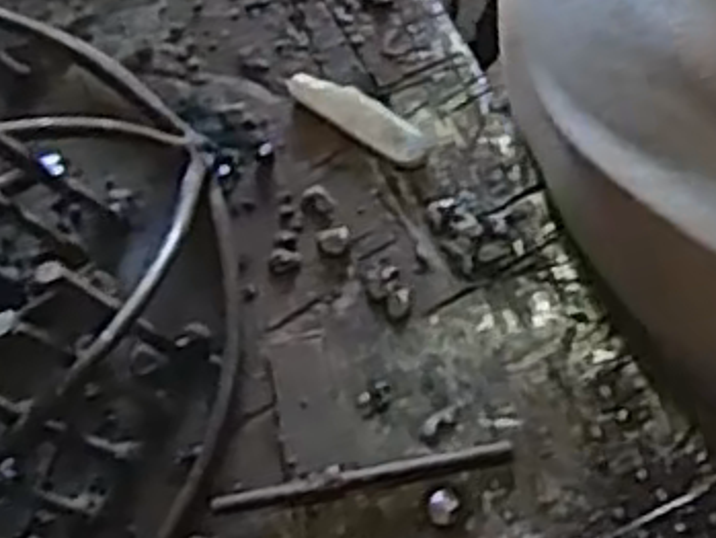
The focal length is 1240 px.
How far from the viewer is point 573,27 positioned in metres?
0.307

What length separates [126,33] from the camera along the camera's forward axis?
1.343 feet

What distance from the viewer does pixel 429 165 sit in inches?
14.97

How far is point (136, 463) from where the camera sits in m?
0.365

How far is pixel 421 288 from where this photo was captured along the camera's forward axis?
14.49 inches

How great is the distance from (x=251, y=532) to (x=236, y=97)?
13.6 cm

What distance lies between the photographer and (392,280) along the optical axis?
1.214ft

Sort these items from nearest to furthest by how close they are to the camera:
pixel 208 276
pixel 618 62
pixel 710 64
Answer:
pixel 710 64
pixel 618 62
pixel 208 276

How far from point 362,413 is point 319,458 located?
0.018 m

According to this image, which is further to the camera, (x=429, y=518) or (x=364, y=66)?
(x=364, y=66)

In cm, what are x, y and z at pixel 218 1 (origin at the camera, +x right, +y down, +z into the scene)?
(-4.5, -8.6, 40.6)

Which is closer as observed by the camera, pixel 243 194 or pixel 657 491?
pixel 657 491

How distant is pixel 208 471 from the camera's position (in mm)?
359

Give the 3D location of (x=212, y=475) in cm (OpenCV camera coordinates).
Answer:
(-4.2, 6.0, 35.9)

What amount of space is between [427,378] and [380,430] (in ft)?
0.067

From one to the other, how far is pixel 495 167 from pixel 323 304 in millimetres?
67

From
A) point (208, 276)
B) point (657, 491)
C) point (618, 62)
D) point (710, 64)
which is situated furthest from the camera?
point (208, 276)

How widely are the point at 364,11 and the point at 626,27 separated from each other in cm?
12.9

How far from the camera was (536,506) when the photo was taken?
1.134ft

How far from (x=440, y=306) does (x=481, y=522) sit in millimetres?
64

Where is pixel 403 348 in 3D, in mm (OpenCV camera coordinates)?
(13, 23, 364)

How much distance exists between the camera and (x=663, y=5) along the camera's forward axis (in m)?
0.271

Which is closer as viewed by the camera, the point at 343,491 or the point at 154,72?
the point at 343,491
